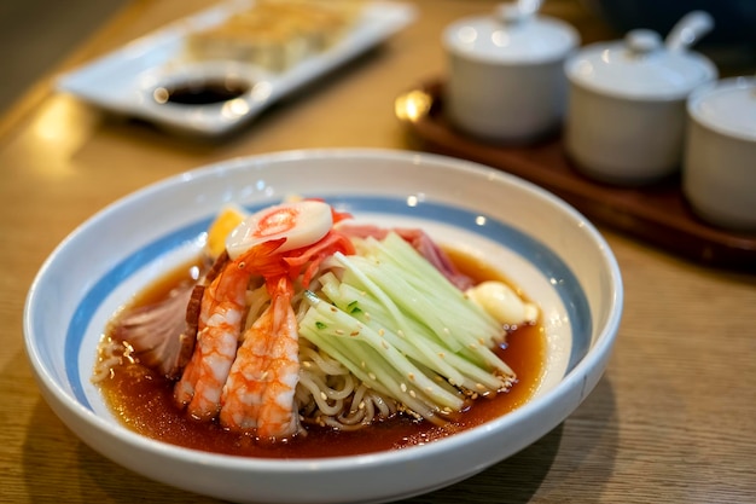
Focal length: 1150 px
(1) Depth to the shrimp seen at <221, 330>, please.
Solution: 44.7 centimetres
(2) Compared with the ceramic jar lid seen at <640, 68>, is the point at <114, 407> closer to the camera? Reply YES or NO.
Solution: YES
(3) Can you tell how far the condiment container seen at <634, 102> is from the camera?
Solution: 58.7 centimetres
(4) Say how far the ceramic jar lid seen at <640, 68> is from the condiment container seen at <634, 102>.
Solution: 2.3 centimetres
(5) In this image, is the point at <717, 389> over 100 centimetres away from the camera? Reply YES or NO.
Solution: NO
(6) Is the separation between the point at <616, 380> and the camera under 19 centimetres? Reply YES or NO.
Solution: NO
